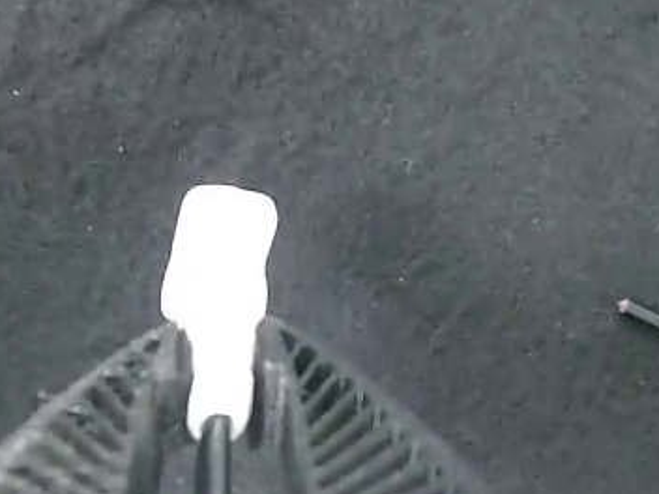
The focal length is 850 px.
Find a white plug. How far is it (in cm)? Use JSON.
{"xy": [221, 259], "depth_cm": 13.8}
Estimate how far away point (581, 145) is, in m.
0.18
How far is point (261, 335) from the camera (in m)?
0.13
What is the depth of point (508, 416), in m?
0.18
